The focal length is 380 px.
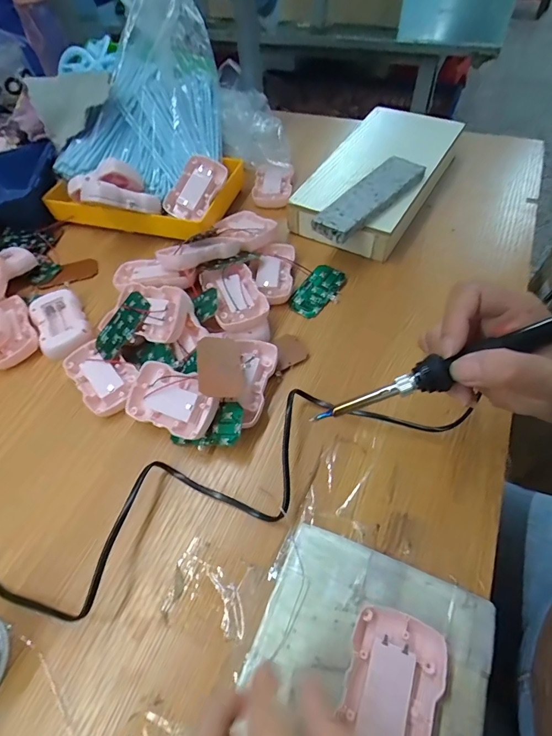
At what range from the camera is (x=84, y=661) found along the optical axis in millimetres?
259

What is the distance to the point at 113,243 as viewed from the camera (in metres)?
0.52

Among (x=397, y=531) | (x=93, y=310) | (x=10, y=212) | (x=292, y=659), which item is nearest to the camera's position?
(x=292, y=659)

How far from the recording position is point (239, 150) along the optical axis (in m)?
0.56

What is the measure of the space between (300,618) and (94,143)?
0.58 m

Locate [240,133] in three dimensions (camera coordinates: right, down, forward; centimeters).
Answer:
(-5.1, -34.3, 55.8)

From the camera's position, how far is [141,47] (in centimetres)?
53.9

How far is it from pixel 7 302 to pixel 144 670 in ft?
1.31

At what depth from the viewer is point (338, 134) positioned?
0.65 metres

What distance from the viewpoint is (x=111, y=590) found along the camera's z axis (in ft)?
0.92

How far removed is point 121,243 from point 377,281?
346 mm

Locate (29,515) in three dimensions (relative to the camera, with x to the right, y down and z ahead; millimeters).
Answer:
(-208, 124, 321)

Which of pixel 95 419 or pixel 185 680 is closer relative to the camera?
pixel 185 680

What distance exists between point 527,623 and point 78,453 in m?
0.43

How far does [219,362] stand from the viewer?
1.106 ft

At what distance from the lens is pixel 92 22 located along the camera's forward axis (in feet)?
2.03

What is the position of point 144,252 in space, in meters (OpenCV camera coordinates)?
(-0.177, -0.156, 0.515)

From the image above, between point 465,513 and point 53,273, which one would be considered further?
point 53,273

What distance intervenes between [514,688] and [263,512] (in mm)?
273

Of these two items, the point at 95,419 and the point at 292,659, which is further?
the point at 95,419

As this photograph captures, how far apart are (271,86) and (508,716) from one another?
1.57 m

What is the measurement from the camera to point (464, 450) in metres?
0.32

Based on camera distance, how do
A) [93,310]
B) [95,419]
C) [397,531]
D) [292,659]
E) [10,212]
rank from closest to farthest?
[292,659], [397,531], [95,419], [93,310], [10,212]
